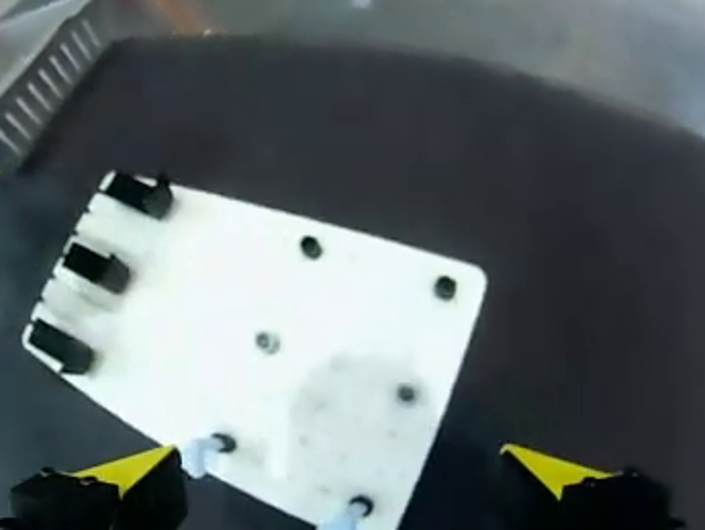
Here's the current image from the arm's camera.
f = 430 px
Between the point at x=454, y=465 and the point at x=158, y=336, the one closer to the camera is the point at x=454, y=465.
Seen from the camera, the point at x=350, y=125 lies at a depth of 293 mm.
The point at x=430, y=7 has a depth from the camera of 391 mm.
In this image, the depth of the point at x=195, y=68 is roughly 358 mm.
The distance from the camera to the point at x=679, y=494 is 160 mm.
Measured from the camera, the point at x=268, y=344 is 227 mm away.
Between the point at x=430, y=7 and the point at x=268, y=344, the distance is 376 mm.
